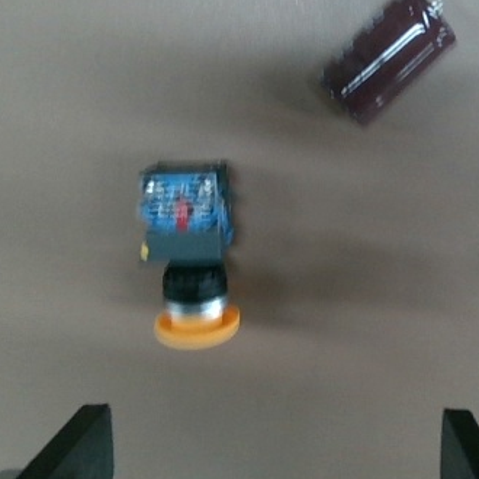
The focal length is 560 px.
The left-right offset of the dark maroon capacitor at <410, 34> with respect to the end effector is 4.6 cm right.
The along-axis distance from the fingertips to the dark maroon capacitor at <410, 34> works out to 6.4 cm.
